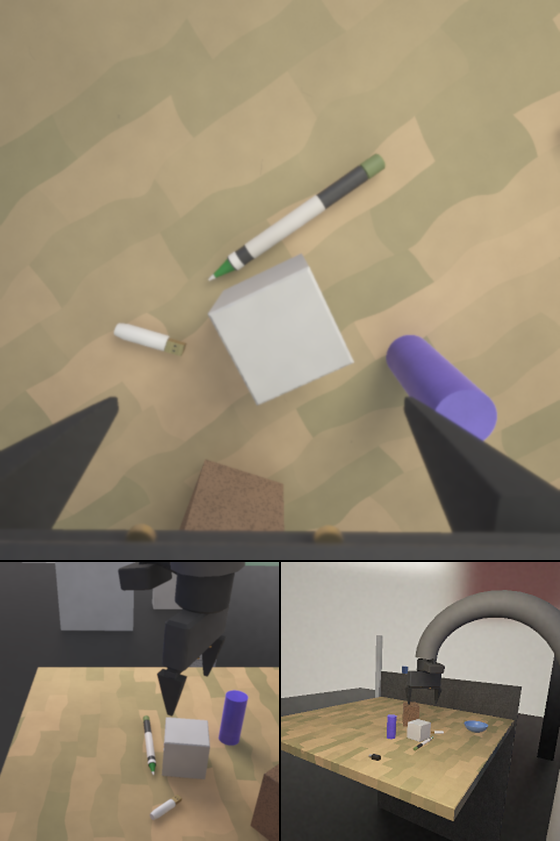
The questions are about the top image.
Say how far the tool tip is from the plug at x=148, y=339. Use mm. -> Roughly 133mm
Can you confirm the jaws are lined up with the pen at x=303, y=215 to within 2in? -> No
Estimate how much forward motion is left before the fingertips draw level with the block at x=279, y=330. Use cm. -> Roughly 6.1cm
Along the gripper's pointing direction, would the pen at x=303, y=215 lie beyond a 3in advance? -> Yes
